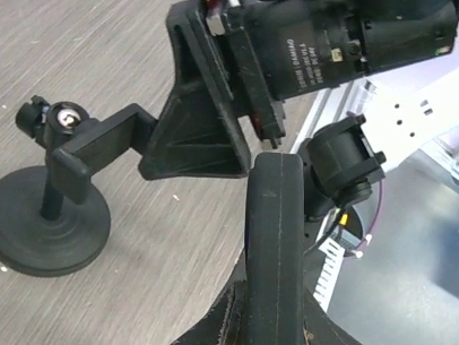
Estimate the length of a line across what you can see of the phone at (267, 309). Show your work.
Actual size: about 1.1 cm
Edges: (247, 309), (301, 310)
Size in pixels = sqrt((301 - 247)^2 + (310 - 309)^2) = 54 px
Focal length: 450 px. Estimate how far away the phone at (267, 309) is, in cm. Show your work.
Depth = focal length * actual size / size in pixels = 450 * 1.1 / 54 = 9.2 cm
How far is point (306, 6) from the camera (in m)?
0.232
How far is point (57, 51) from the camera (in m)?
0.502
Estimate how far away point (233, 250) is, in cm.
52.0
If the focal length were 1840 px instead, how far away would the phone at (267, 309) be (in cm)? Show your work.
Depth = focal length * actual size / size in pixels = 1840 * 1.1 / 54 = 37.5 cm
